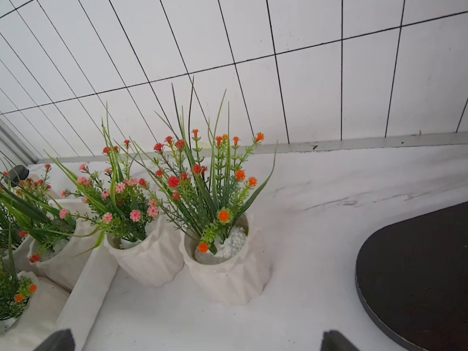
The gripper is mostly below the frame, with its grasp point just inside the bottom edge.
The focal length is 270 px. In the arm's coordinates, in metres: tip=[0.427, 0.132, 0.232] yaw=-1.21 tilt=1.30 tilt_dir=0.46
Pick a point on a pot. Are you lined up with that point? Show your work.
Pot: at (232, 282)
Where the gripper would land if lowered vertically: below the image
Offset right in the image ≈ -0.017 m
Offset up in the image ≈ 0.107 m
Image right, in the arm's axes = (cos(yaw), sin(yaw)) = (cos(-1.21), sin(-1.21)) = (0.353, -0.936)
Image up, in the arm's axes = (-sin(yaw), cos(yaw)) = (0.936, 0.353)
Move = offset right × image right + offset up × image up = -0.017 × (0.353, -0.936) + 0.107 × (0.936, 0.353) = (0.094, 0.054) m
New position = tip + move = (0.427, 0.132) + (0.094, 0.054) = (0.521, 0.186) m
Distance to move = √(0.094² + 0.054²) = 0.108 m
Lined up (within 0.02 m)? 0.108 ≥ 0.02, so no
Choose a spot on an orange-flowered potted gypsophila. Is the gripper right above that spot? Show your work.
Orange-flowered potted gypsophila: at (208, 188)
Where the gripper would land if lowered vertically: below the image
Offset right in the image ≈ -0.015 m
Offset up in the image ≈ 0.154 m
Image right, in the arm's axes = (cos(yaw), sin(yaw)) = (cos(-1.21), sin(-1.21)) = (0.353, -0.936)
Image up, in the arm's axes = (-sin(yaw), cos(yaw)) = (0.936, 0.353)
Move = offset right × image right + offset up × image up = -0.015 × (0.353, -0.936) + 0.154 × (0.936, 0.353) = (0.139, 0.068) m
New position = tip + move = (0.427, 0.132) + (0.139, 0.068) = (0.566, 0.200) m
Distance to move = √(0.139² + 0.068²) = 0.155 m
Lined up (within 0.02 m)? 0.155 ≥ 0.02, so no
